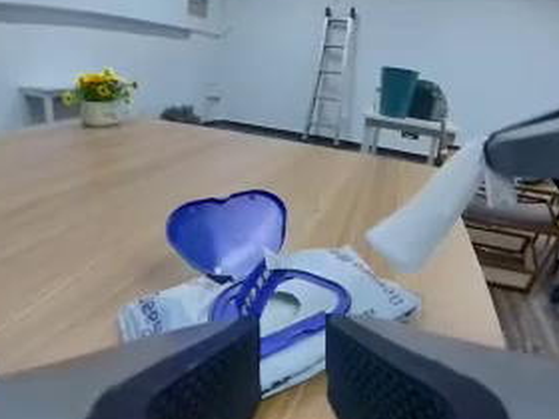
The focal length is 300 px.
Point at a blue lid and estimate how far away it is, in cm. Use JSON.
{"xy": [220, 236], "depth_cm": 25.1}
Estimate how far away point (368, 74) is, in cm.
376.9
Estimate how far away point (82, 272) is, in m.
0.24
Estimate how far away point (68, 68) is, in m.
2.47
